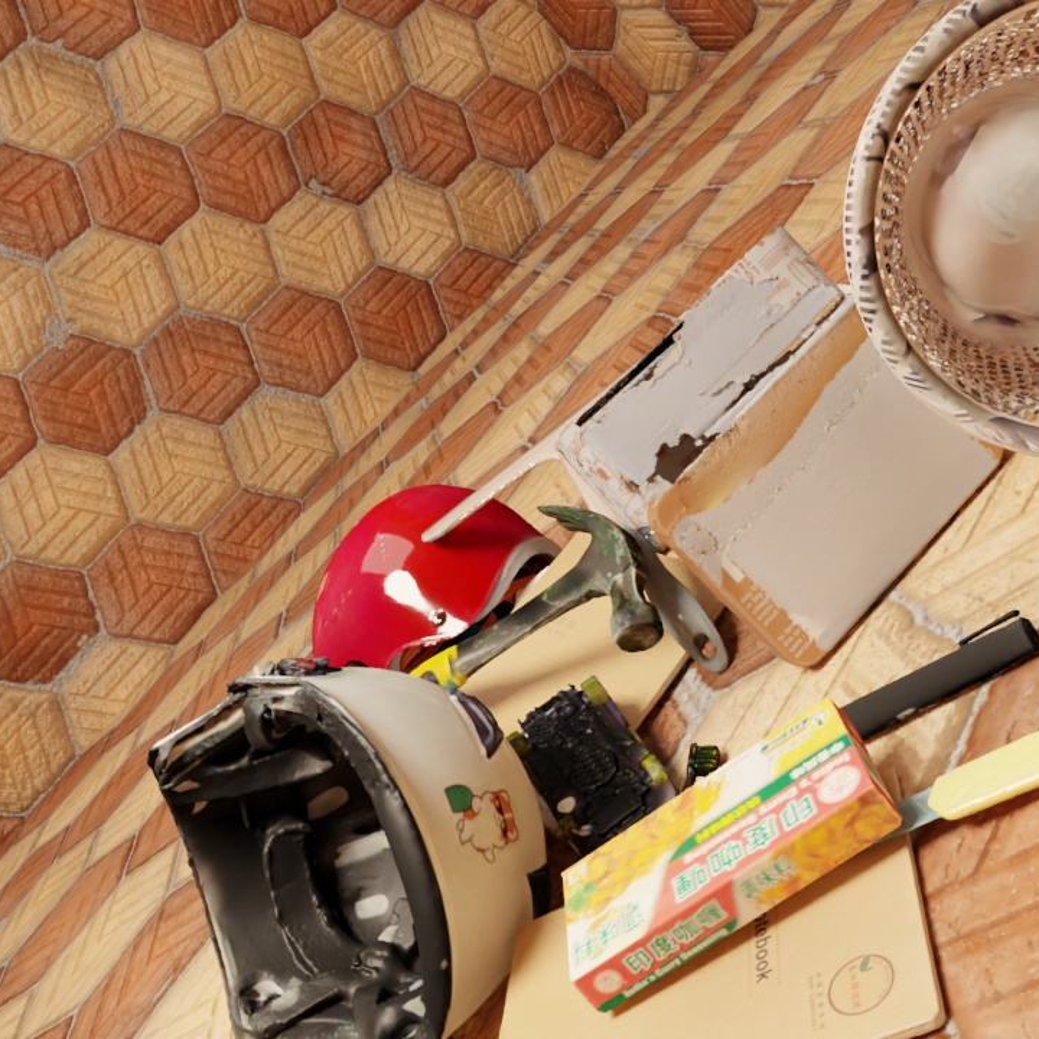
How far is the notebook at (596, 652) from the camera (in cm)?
87.5
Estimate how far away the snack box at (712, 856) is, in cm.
58.9
